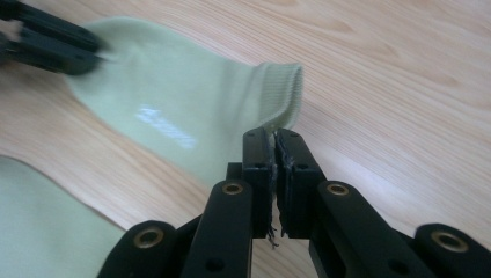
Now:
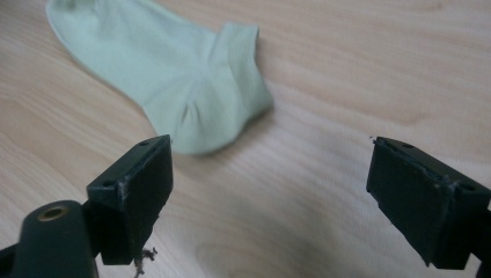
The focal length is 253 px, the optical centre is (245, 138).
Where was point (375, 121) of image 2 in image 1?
hidden
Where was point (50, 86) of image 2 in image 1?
[62, 151]
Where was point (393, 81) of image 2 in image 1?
[450, 195]
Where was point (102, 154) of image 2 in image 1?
hidden
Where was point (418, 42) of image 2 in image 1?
[476, 148]
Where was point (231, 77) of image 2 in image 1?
hidden
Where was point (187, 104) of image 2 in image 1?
hidden
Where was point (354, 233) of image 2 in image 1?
out of view
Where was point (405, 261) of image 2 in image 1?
out of view
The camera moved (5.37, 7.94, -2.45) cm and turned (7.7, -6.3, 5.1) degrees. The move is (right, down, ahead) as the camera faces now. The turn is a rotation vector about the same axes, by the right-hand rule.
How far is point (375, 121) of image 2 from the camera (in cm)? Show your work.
Match in image 1: hidden, so can't triangulate
Estimated depth ~ 15.0 cm
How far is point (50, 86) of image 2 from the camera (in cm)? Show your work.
Match in image 1: (62, 151)
Lens distortion: small
With the camera's turn undone = (62, 151) rotated by (-7.7, 6.3, -5.1) degrees = (102, 198)
Parallax in y = 198 - 86 = 112 px
Pixels from centre = 198 - 138 = 60 px
Depth = (focal length * move down - pixels from centre * move ahead) / parallax = (253 * 7.94 - 60 * (-2.45)) / 112 = (2008.82 - (-147)) / 112 = 2155.82 / 112 = 19.2 cm
